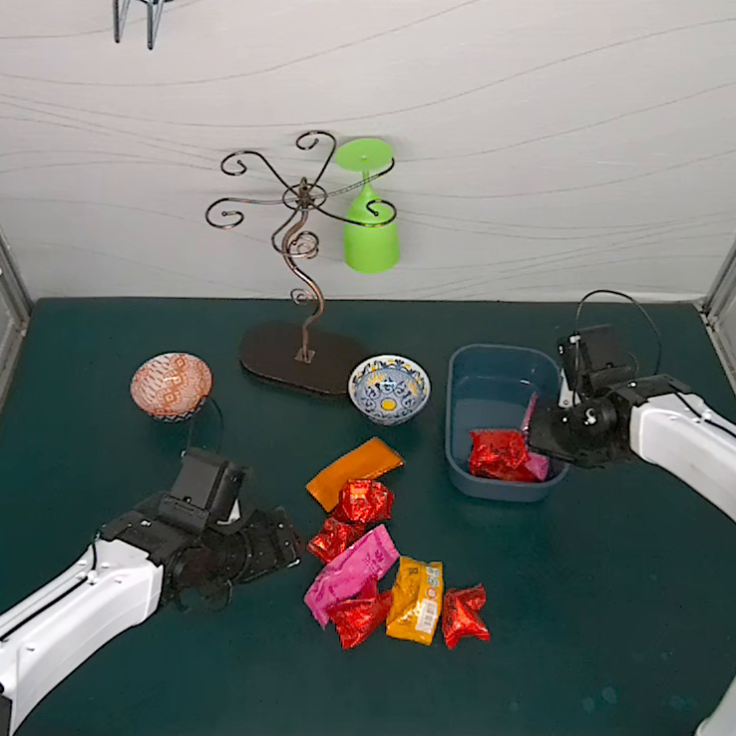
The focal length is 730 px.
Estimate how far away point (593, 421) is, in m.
0.71
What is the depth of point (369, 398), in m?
1.11
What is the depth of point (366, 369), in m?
1.10
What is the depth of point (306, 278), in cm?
103.2
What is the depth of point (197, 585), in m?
0.66
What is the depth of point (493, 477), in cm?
100.3
